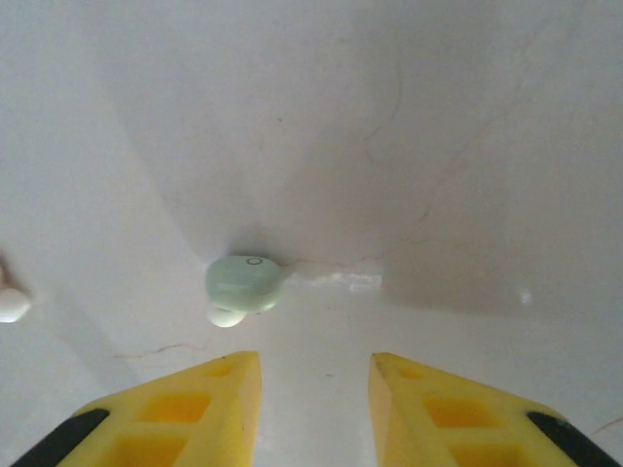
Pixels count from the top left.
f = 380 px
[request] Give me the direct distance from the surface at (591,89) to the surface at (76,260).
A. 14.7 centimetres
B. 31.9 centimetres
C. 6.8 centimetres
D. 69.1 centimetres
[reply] A.
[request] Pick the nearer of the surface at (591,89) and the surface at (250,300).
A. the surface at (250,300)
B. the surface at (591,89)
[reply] B.
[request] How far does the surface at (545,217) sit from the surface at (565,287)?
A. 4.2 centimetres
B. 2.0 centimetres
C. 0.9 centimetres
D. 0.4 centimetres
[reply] B.
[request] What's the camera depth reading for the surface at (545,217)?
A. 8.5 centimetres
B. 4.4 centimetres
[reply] A.
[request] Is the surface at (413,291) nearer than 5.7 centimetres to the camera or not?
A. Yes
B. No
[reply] B.
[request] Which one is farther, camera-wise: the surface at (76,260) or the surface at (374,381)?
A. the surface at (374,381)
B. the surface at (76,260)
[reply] B.
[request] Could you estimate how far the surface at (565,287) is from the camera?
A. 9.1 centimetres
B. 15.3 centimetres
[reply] A.
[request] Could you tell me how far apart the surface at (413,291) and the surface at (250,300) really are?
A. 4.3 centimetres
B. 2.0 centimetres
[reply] A.
